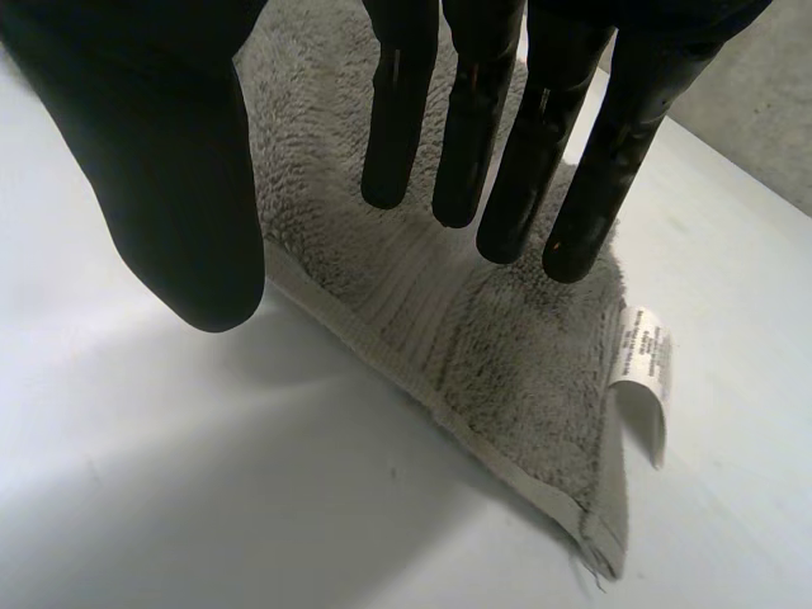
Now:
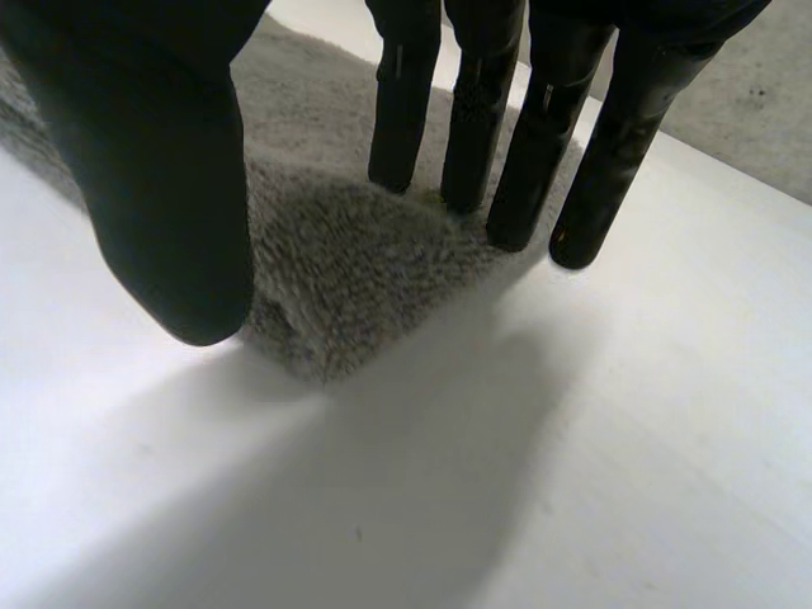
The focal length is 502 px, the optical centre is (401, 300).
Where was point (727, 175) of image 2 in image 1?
[803, 225]
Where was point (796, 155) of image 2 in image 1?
out of view
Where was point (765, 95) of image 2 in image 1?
out of view
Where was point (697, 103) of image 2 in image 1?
[786, 146]
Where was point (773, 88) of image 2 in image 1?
out of view
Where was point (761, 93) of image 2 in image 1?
out of view
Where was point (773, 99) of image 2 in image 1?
out of view
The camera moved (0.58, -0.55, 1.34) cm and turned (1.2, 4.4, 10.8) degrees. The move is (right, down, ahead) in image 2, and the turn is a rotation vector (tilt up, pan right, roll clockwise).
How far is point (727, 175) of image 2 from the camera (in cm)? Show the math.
Same point in image 1: (803, 225)
Lens distortion: small
Without the rotation = (803, 225) rotated by (-1.2, -4.4, -10.8) degrees = (723, 173)
Shift in x = 723 - 727 = -4 px, too small to triangulate
Estimated depth ≈ 54.2 cm
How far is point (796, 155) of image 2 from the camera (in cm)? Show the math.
Same point in image 1: out of view, so can't triangulate
Estimated depth ≈ 53.7 cm
